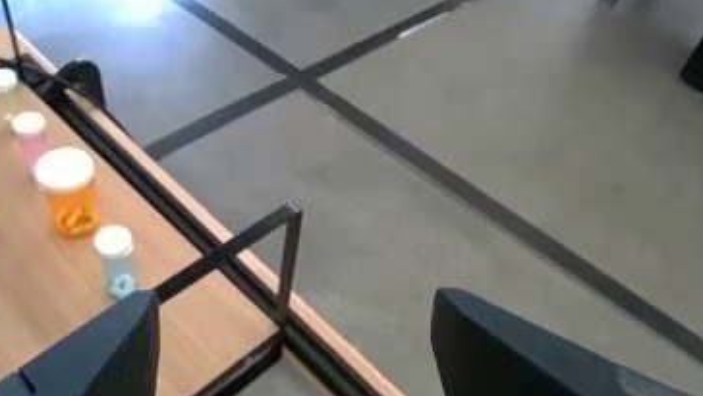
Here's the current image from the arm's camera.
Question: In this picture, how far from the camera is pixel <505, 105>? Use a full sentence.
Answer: Relative to the camera, pixel <505, 105> sits at a depth of 2.23 m.

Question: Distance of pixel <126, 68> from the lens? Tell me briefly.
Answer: The camera is separated from pixel <126, 68> by 2.10 m.

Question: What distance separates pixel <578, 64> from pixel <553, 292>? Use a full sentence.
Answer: The actual distance between pixel <578, 64> and pixel <553, 292> is close to 1.11 m.

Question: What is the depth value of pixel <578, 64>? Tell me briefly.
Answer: The photo places pixel <578, 64> at a depth of 2.46 m.

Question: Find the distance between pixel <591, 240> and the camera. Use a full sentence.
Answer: From where the picture was taken, pixel <591, 240> is about 1.83 m away.

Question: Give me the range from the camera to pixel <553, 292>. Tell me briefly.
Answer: Measured from the camera, pixel <553, 292> is 1.68 m away.

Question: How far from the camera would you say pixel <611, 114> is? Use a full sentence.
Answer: The estimated depth of pixel <611, 114> from the camera is 2.27 m.

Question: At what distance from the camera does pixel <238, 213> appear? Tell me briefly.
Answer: The depth of pixel <238, 213> is 1.71 m.

